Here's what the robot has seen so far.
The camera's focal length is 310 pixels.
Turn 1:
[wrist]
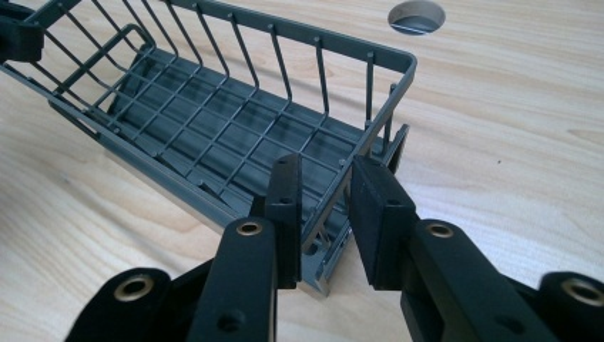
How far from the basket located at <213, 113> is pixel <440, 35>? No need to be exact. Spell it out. Twenty centimetres.
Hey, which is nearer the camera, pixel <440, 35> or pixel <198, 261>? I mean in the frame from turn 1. Pixel <198, 261>.
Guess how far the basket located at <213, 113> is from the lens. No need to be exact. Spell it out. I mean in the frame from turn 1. Twenty-four centimetres.
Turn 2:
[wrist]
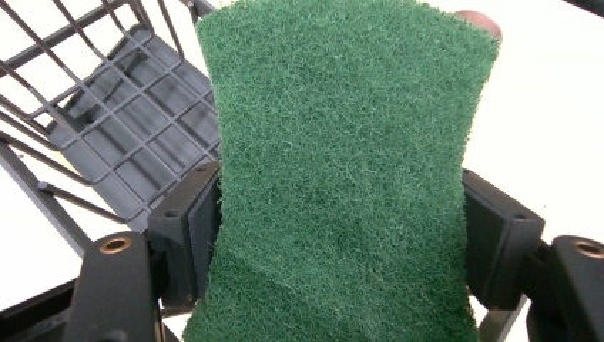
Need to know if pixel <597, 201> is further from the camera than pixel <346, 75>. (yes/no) Yes.
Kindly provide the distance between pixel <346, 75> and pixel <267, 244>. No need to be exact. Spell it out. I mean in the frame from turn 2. Four centimetres.
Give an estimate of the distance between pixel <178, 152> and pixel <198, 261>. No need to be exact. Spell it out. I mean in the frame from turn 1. Eight centimetres.
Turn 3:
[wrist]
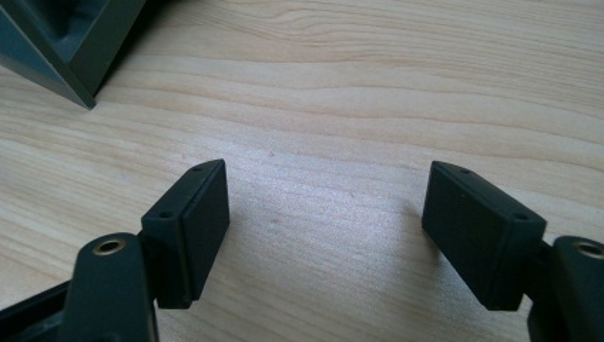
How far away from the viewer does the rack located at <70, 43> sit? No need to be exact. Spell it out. Twelve centimetres.
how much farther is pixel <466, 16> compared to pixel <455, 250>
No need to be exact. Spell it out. Eight centimetres.
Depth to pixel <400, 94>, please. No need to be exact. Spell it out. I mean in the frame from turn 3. Thirteen centimetres.
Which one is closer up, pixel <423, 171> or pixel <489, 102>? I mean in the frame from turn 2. Pixel <423, 171>.
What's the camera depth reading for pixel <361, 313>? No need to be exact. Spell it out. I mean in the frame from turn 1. Seventeen centimetres.
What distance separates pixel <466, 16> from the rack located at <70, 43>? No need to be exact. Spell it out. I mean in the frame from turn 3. Eighteen centimetres.
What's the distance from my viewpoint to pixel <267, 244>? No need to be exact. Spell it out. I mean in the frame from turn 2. Seven centimetres.
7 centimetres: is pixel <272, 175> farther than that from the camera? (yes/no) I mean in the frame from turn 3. Yes.
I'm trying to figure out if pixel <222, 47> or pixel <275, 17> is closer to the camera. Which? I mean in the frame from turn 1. Pixel <275, 17>.
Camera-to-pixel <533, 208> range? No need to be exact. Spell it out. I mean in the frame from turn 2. Twenty-one centimetres.
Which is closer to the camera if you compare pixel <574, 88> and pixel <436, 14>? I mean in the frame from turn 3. Pixel <574, 88>.
